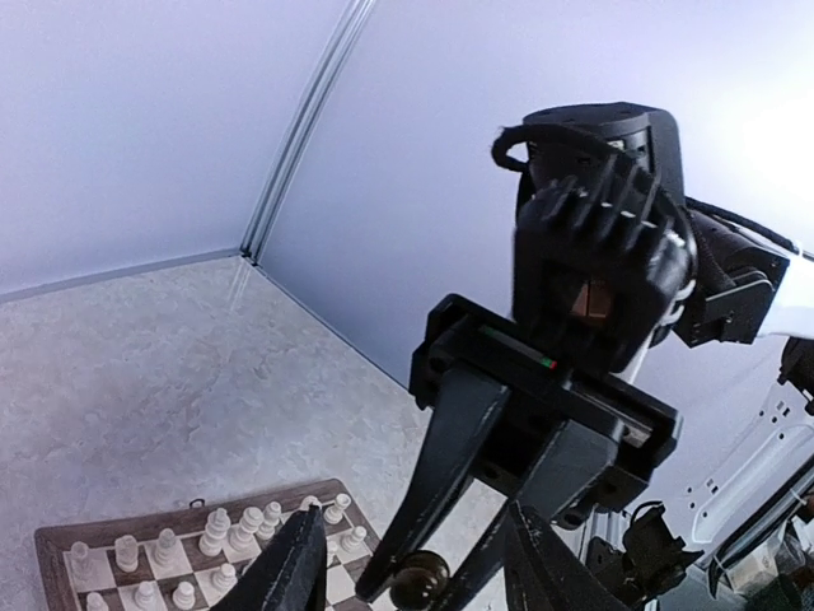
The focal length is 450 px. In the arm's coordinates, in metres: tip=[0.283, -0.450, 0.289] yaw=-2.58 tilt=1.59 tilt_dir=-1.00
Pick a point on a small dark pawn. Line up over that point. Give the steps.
Small dark pawn: at (422, 575)
Where the gripper would land: (355, 592)
Error right in the image ≈ 0.014 m
Error up in the image ≈ 0.001 m
Image right, in the arm's axes = (cos(yaw), sin(yaw)) = (cos(-2.58), sin(-2.58)) = (-0.846, -0.533)
Image up, in the arm's axes = (-sin(yaw), cos(yaw)) = (0.533, -0.846)
Move = error right · image right + error up · image up = 0.014 · (-0.846, -0.533) + 0.001 · (0.533, -0.846) = (-0.011, -0.008) m
New position = tip + move = (0.283, -0.450) + (-0.011, -0.008) = (0.272, -0.458) m
Length of the move = √((-0.011)² + (-0.008)²) = 0.014 m
Lined up before moving (within 0.02 m)? 0.014 < 0.02, so yes
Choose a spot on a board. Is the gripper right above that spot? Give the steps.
Board: at (66, 592)
Where the gripper would land: (355, 592)
Error right in the image ≈ -0.128 m
Error up in the image ≈ 0.033 m
Image right, in the arm's axes = (cos(yaw), sin(yaw)) = (cos(-2.58), sin(-2.58)) = (-0.846, -0.533)
Image up, in the arm's axes = (-sin(yaw), cos(yaw)) = (0.533, -0.846)
Move = error right · image right + error up · image up = -0.128 · (-0.846, -0.533) + 0.033 · (0.533, -0.846) = (0.126, 0.040) m
New position = tip + move = (0.283, -0.450) + (0.126, 0.040) = (0.409, -0.410) m
Length of the move = √(0.126² + 0.040²) = 0.132 m
Lined up (within 0.02 m)? 0.132 ≥ 0.02, so no
